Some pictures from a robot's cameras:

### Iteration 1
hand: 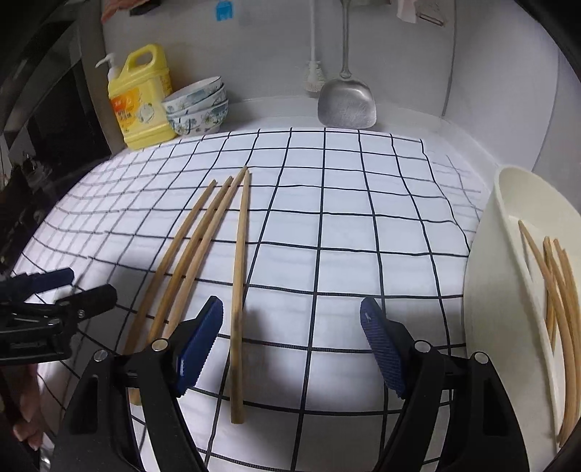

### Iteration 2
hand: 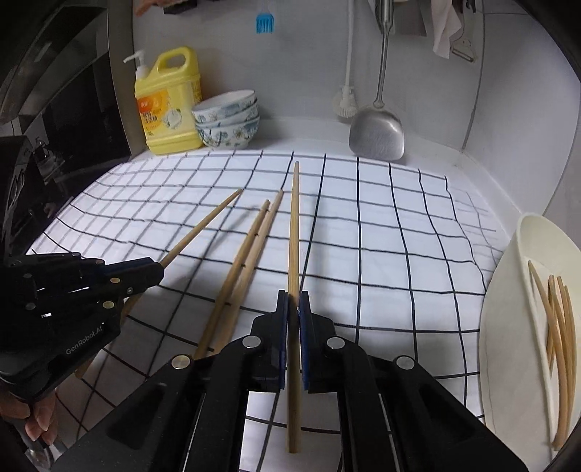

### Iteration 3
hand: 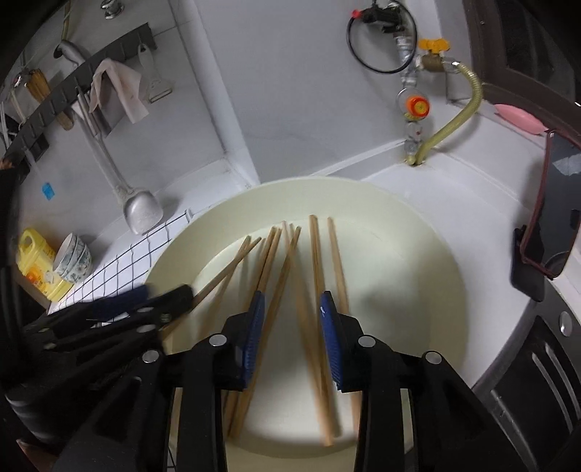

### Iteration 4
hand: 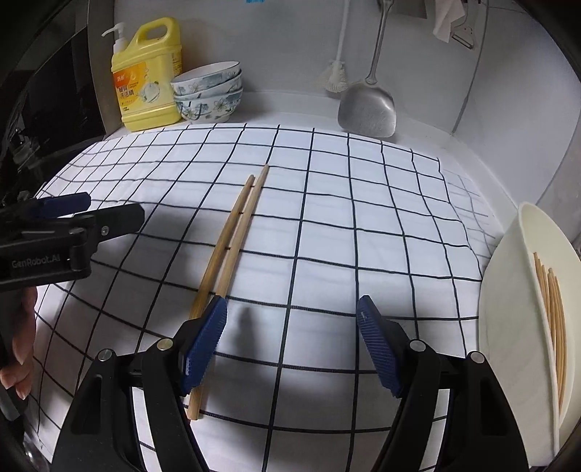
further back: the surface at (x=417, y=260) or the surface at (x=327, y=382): the surface at (x=417, y=260)
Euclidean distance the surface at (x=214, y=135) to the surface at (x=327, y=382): 0.298 meters
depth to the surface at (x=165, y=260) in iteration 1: 0.164 meters
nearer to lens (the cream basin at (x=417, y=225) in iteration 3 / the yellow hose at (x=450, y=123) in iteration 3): the cream basin
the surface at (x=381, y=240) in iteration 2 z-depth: 0.206 meters
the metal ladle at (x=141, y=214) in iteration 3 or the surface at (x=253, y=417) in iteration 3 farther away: the metal ladle at (x=141, y=214) in iteration 3
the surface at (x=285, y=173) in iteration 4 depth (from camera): 0.226 meters
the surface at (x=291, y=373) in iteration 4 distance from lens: 0.113 meters
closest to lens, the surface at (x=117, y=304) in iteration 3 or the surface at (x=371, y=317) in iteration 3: the surface at (x=117, y=304) in iteration 3
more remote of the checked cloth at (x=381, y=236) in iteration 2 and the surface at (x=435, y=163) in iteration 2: the surface at (x=435, y=163) in iteration 2
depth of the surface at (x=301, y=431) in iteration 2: 0.099 meters
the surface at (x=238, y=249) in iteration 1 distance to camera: 0.169 meters
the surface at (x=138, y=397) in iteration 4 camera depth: 0.090 meters
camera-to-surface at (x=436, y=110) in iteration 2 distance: 0.307 meters
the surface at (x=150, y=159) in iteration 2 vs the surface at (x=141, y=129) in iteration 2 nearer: the surface at (x=150, y=159) in iteration 2
